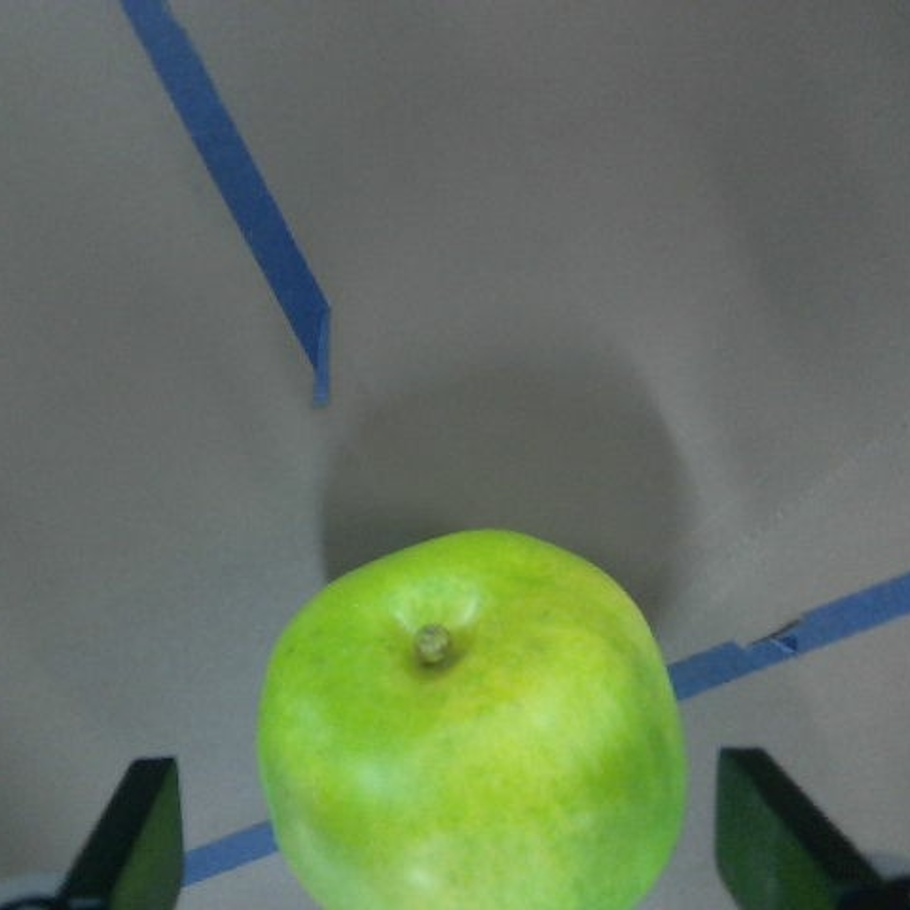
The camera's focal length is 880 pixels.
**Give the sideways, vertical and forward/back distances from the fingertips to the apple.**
0.4 cm to the right, then 1.0 cm up, then 1.1 cm back

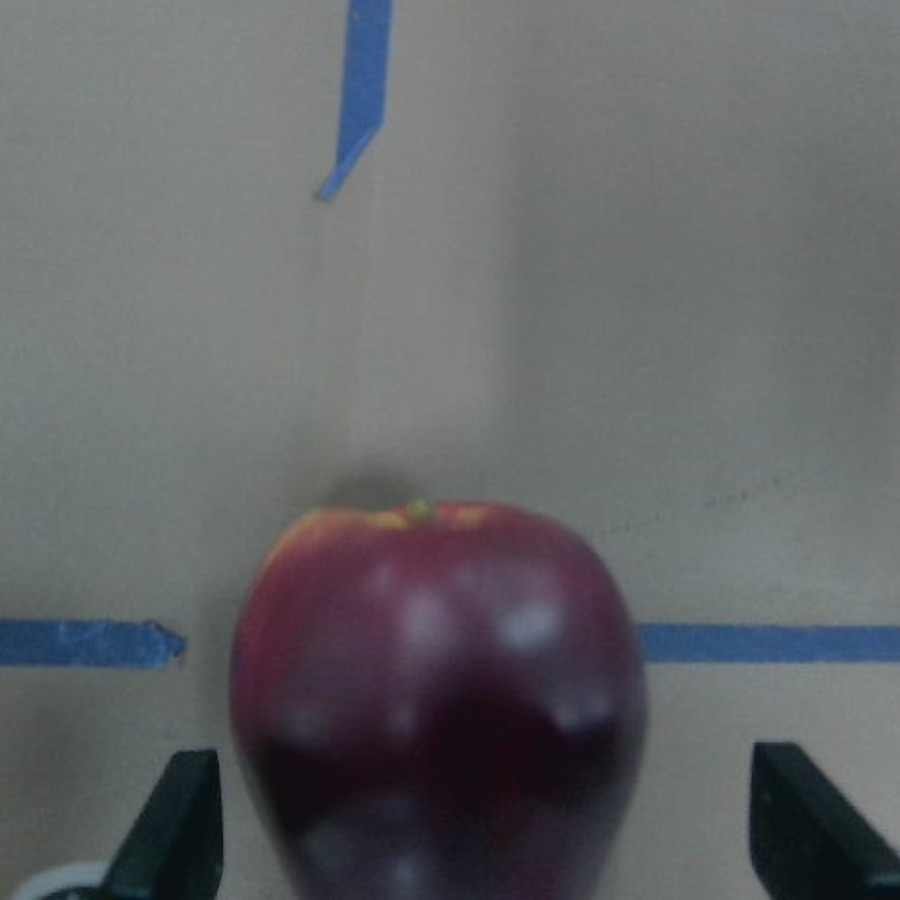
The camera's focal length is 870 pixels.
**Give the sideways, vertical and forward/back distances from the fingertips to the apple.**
0.7 cm to the left, then 1.0 cm up, then 1.3 cm forward

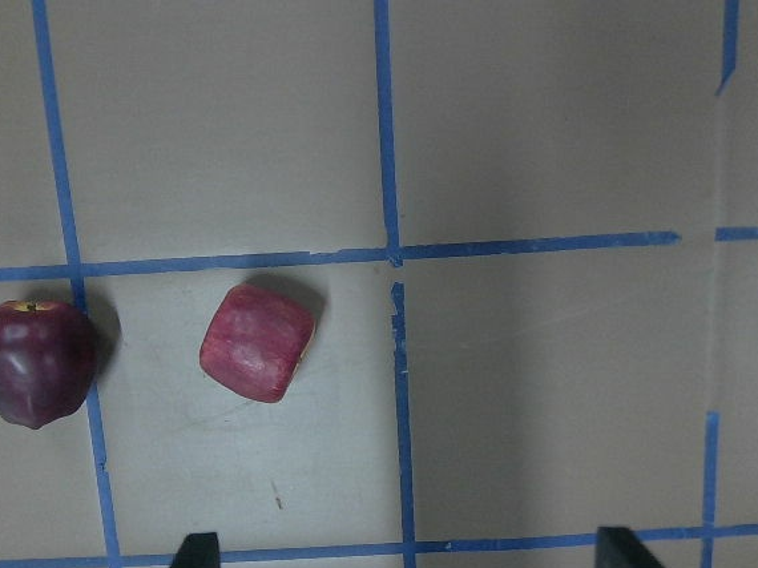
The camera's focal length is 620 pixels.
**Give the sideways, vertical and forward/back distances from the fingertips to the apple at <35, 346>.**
22.7 cm to the left, then 1.3 cm up, then 25.1 cm forward

